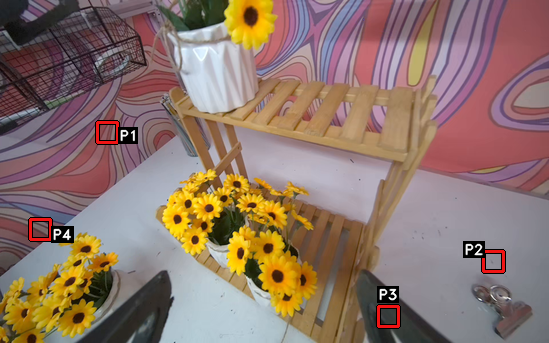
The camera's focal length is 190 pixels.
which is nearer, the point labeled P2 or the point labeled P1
point labeled P2
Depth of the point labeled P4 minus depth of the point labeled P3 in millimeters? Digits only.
469
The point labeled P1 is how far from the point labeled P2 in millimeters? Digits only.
992
